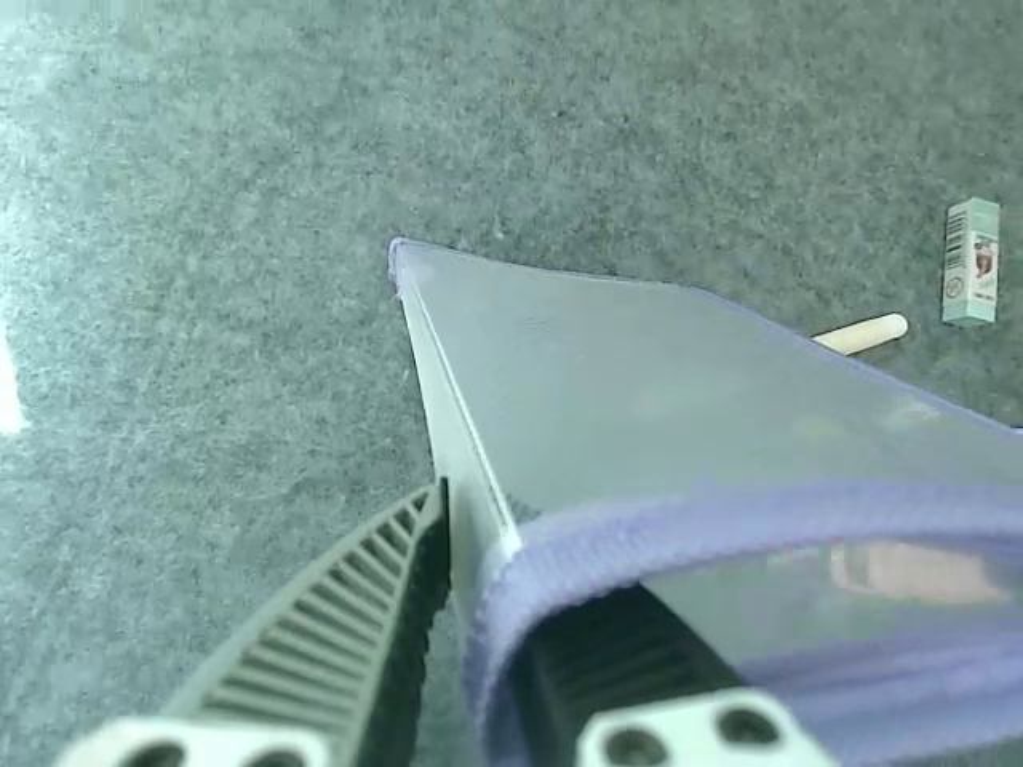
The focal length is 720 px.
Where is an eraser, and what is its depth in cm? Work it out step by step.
Location: (971, 264)
Endpoints: (969, 320), (972, 197)
Span in pixels = √((972 − 969)² + (320 − 197)²) = 123 px
Actual span ≈ 5.1 cm
Depth = focal length × actual span ÷ span in pixels = 720 × 5.1 ÷ 123 = 29.9 cm
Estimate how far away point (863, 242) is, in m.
0.293
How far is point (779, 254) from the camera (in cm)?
28.5
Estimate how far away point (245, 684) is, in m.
0.083
